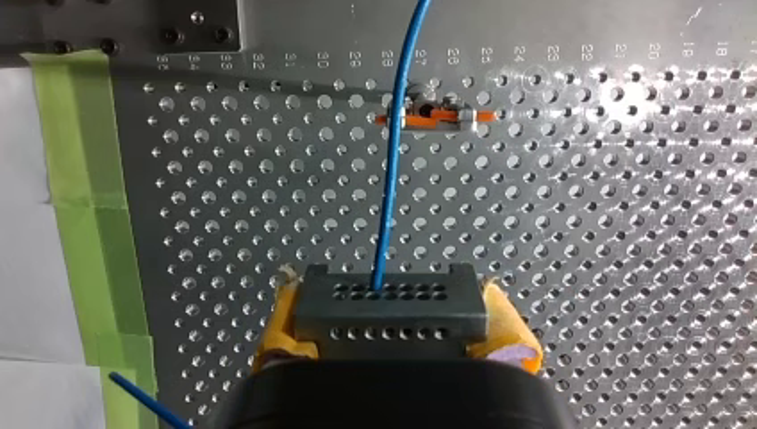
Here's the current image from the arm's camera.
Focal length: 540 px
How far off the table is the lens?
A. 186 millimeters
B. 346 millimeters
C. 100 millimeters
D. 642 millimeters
B. 346 millimeters
